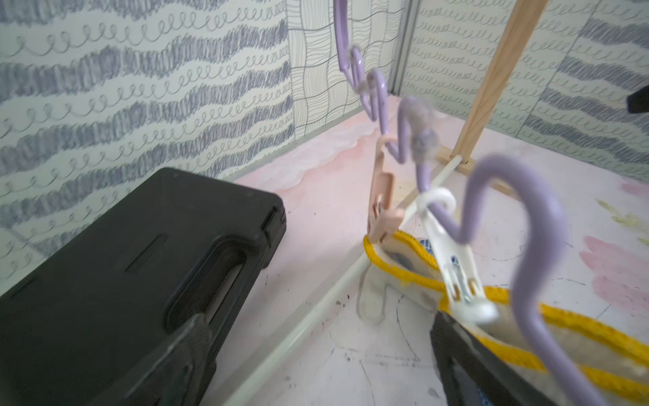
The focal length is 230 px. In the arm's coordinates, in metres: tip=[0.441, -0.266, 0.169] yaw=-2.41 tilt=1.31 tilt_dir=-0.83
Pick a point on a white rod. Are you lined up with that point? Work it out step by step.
White rod: pixel (264, 373)
Where the gripper would land, going straight down: (323, 400)
Error right in the image ≈ -0.053 m
Error up in the image ≈ 0.018 m
Image right, in the arm's axes = (cos(yaw), sin(yaw)) = (cos(-2.41), sin(-2.41)) = (-0.744, -0.668)
Image up, in the arm's axes = (-sin(yaw), cos(yaw)) = (0.668, -0.744)
Move = error right · image right + error up · image up = -0.053 · (-0.744, -0.668) + 0.018 · (0.668, -0.744) = (0.051, 0.022) m
New position = tip + move = (0.441, -0.266) + (0.051, 0.022) = (0.492, -0.244) m
Distance to move = √(0.051² + 0.022²) = 0.056 m
Lined up (within 0.02 m)? 0.056 ≥ 0.02, so no
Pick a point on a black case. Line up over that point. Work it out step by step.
Black case: pixel (95, 316)
Where the gripper would land, going straight down: (323, 400)
Error right in the image ≈ -0.180 m
Error up in the image ≈ 0.038 m
Image right, in the arm's axes = (cos(yaw), sin(yaw)) = (cos(-2.41), sin(-2.41)) = (-0.744, -0.668)
Image up, in the arm's axes = (-sin(yaw), cos(yaw)) = (0.668, -0.744)
Move = error right · image right + error up · image up = -0.180 · (-0.744, -0.668) + 0.038 · (0.668, -0.744) = (0.159, 0.092) m
New position = tip + move = (0.441, -0.266) + (0.159, 0.092) = (0.600, -0.174) m
Distance to move = √(0.159² + 0.092²) = 0.184 m
Lined up before the move (within 0.02 m)? 0.184 ≥ 0.02, so no
